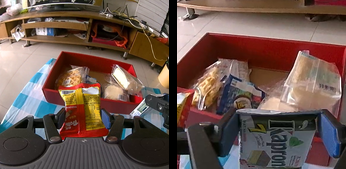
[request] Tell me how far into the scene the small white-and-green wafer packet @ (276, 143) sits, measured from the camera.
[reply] Estimated at 141mm.
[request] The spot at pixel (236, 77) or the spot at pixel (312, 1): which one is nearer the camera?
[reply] The spot at pixel (236, 77) is the nearer one.
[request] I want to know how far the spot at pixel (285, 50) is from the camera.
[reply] It's about 388mm away.
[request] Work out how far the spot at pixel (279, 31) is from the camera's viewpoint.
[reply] The depth is 979mm.
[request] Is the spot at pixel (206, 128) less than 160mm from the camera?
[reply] Yes.
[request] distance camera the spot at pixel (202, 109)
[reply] 313mm from the camera.
